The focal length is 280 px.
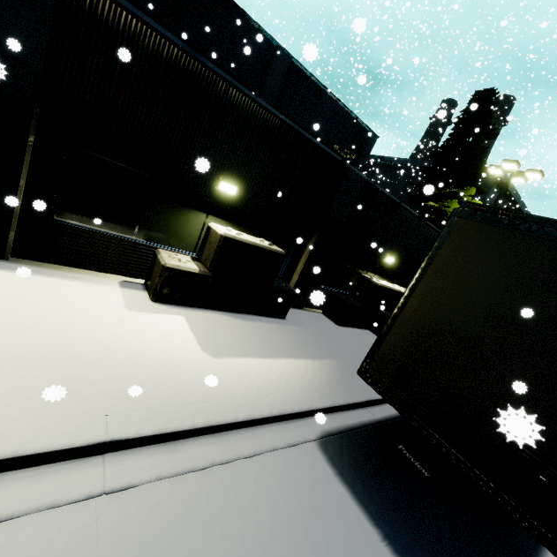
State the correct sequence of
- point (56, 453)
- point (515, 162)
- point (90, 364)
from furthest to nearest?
point (515, 162)
point (90, 364)
point (56, 453)

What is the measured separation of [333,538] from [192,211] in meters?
6.71

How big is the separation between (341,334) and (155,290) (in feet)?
19.7

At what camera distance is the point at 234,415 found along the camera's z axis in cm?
403

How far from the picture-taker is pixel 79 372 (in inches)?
144

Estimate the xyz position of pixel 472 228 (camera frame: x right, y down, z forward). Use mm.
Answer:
(2492, -643, 3617)

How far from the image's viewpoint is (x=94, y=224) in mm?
6158

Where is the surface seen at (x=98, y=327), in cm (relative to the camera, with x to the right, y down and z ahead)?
(-297, 80, 467)

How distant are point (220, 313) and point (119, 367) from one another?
3.17 meters

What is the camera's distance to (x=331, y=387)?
19.4ft

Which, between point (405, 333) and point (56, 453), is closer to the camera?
point (56, 453)

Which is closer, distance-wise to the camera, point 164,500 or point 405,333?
point 164,500

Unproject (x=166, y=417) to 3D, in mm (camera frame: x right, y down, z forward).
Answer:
(-1394, 1737, 3511)

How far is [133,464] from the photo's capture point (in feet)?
10.1

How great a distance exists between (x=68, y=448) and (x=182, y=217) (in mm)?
5349

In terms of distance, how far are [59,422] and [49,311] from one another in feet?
7.64

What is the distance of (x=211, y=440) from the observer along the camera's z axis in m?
3.74

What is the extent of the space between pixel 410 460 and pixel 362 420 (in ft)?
3.39

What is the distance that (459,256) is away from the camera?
365cm

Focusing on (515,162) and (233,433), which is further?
(515,162)

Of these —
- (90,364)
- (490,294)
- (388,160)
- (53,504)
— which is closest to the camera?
(53,504)

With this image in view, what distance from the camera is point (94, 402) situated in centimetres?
336

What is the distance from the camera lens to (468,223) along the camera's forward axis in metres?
3.67
